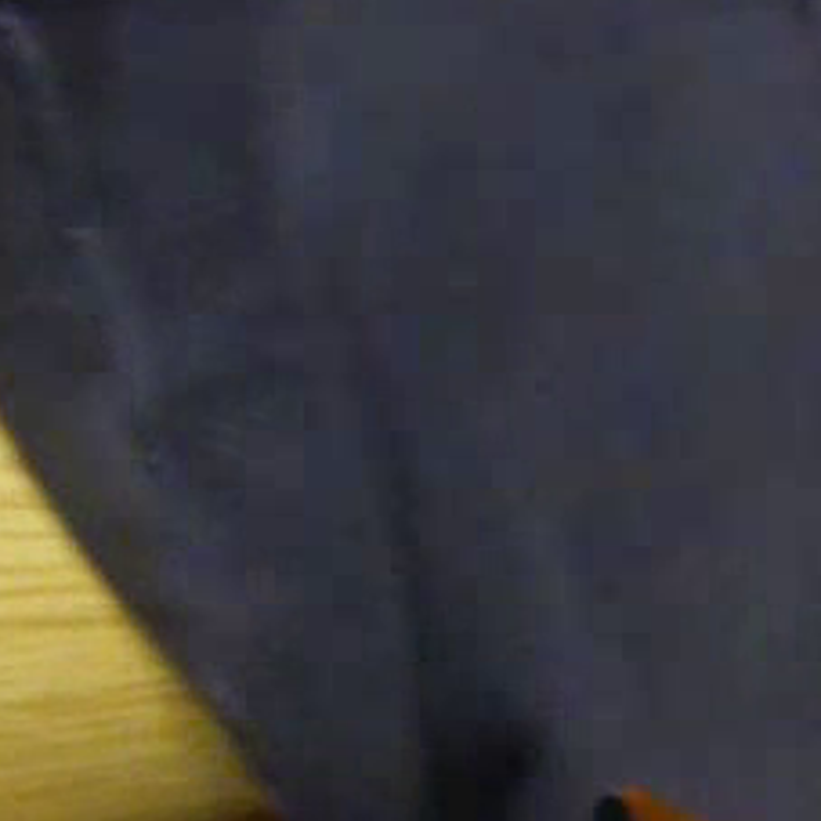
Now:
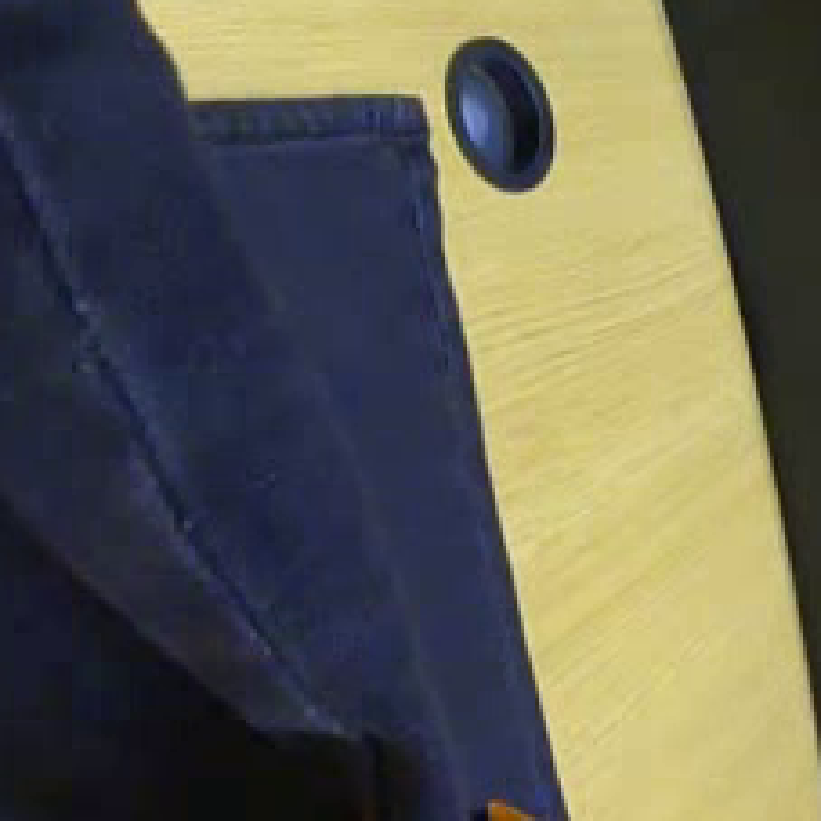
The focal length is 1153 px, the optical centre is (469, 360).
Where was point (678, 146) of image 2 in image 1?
out of view
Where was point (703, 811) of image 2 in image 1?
out of view
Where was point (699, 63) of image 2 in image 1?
out of view
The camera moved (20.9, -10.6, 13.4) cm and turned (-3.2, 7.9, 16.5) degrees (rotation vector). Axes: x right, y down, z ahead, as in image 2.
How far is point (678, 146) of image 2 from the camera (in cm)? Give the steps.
Same point in image 1: out of view, so can't triangulate
Depth ≈ 44.5 cm
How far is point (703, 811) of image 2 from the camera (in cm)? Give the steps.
Same point in image 1: out of view, so can't triangulate
Depth ≈ 39.3 cm
